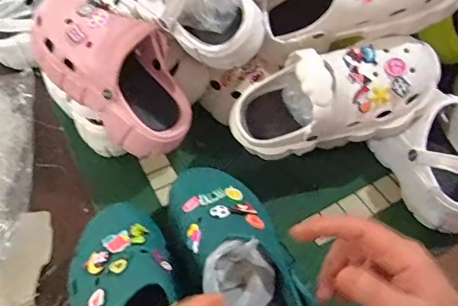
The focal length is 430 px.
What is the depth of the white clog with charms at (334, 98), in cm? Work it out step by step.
Opposite edges: (229, 117), (440, 73)
Physical size ≈ 27.2 cm
Size in pixels = sqrt((440 - 229)^2 + (117 - 73)^2) = 216 px
Distance = focal length * physical size / size in pixels = 430 * 27.2 / 216 = 54.1 cm
